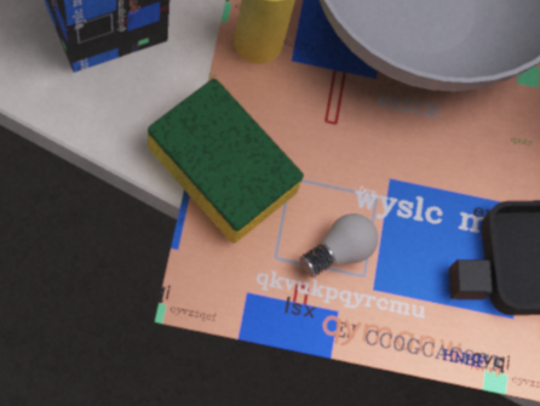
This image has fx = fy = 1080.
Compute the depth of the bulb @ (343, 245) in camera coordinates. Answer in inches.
26.8 inches.
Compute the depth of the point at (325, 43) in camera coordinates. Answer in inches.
29.8 inches.
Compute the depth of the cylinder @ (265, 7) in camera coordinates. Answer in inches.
26.4 inches.
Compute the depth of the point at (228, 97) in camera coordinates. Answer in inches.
27.5 inches.
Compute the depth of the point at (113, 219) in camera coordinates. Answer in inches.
61.1 inches.
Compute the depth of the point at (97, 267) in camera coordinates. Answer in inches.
60.1 inches.
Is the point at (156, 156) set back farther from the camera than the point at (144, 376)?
No.
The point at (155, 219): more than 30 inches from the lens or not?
Yes.
